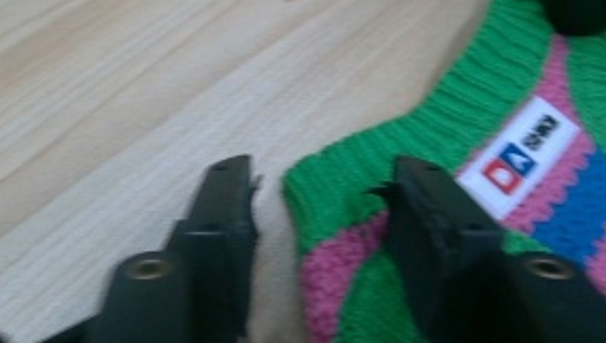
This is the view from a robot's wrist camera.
Q1. What's the as-the-crow-flies distance from the spot at pixel (143, 320) to the white label at (517, 156), in millimeters? Just the number.
A1. 91

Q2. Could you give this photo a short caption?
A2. Gripper reaching for colourful knitwear on a wooden surface

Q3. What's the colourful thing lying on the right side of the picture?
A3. It's a knitted item in green, pink and blue.

Q4. When you look at this photo, can you tell me which of the two, the spot at pixel (513, 312) or the white label at (517, 156), is positioned farther away from the camera that took it?
A4. white label at (517, 156)

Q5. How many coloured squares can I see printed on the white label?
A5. There are two, one red and one blue.

Q6. need distance the spot at pixel (273, 122) to the spot at pixel (256, 175)
(Unit: millimeters) Just the number.
A6. 18

